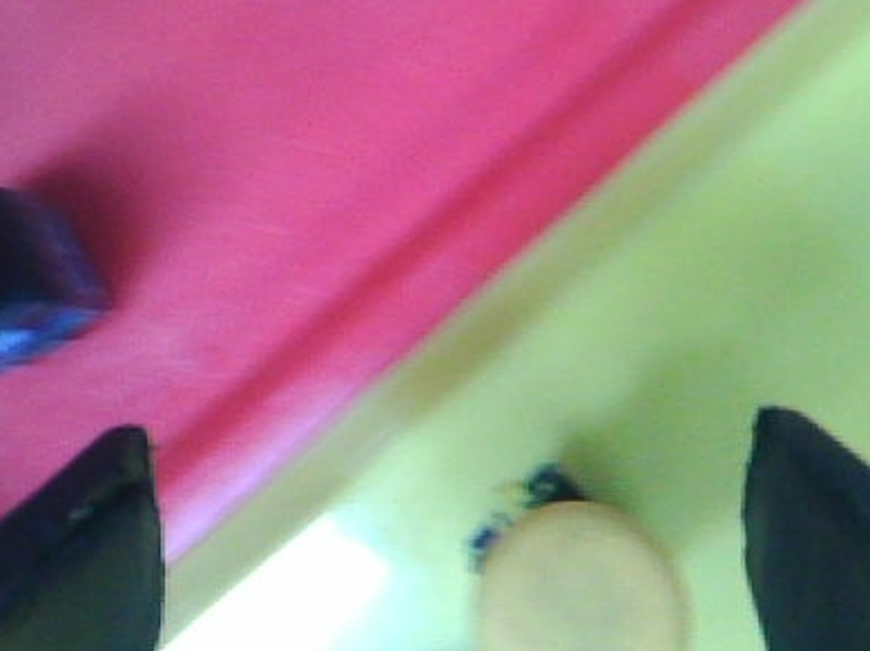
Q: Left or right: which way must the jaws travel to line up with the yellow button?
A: right
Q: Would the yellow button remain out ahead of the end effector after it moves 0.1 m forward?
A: no
